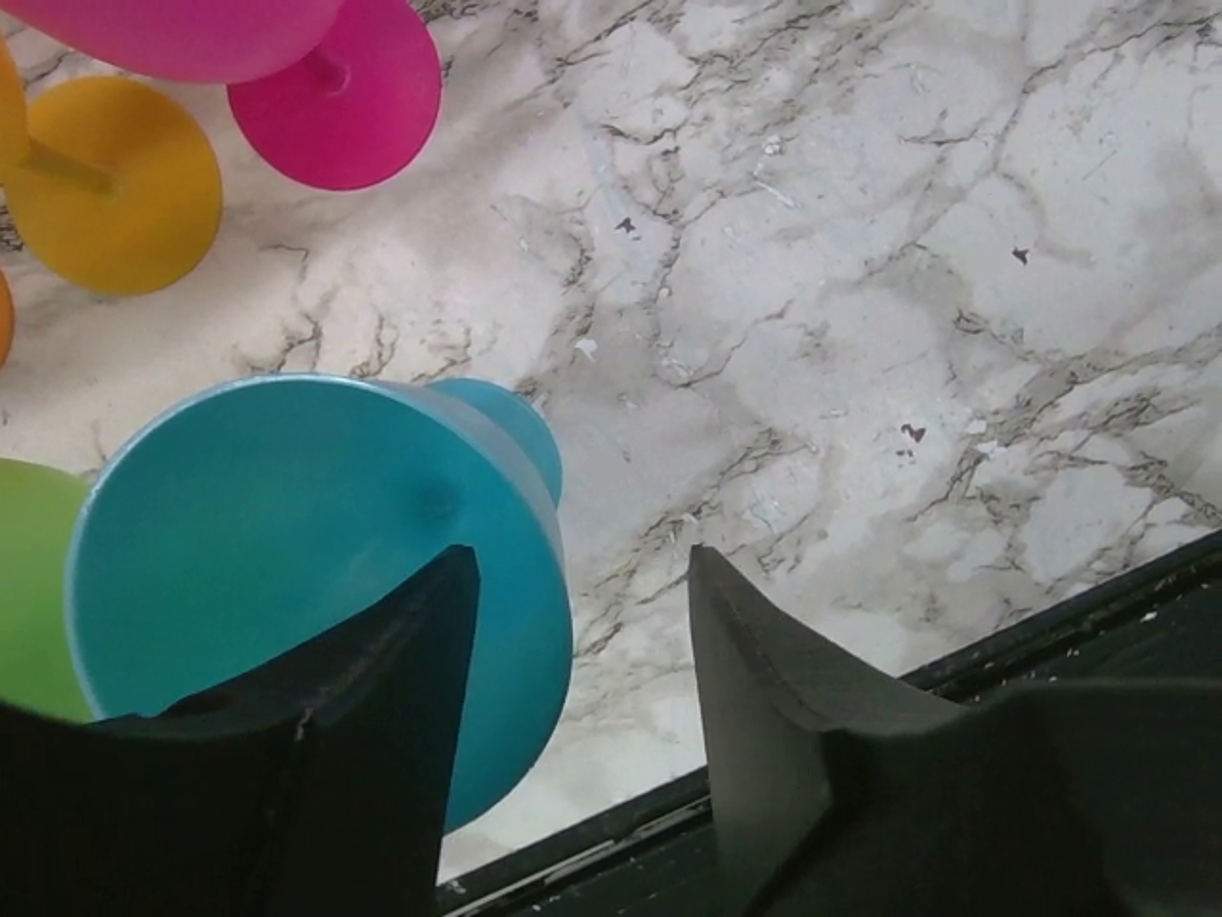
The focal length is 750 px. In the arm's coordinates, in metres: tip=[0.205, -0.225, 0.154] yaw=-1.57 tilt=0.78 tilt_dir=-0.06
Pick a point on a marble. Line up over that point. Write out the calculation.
Marble: pixel (846, 285)
Where the gripper would land: (583, 562)
Offset right in the image ≈ 0.103 m
Offset up in the image ≈ 0.074 m
Image right, in the arm's axes = (cos(yaw), sin(yaw)) = (cos(-1.57), sin(-1.57)) = (0.001, -1.000)
Image up, in the arm's axes = (-sin(yaw), cos(yaw)) = (1.000, 0.001)
Move = offset right × image right + offset up × image up = 0.103 × (0.001, -1.000) + 0.074 × (1.000, 0.001) = (0.074, -0.103) m
Goal = tip + move = (0.205, -0.225) + (0.074, -0.103) = (0.279, -0.328) m
Length of the move = √(0.074² + (-0.103)²) = 0.127 m
Lined up to begin with (within 0.02 m)? 0.127 ≥ 0.02, so no
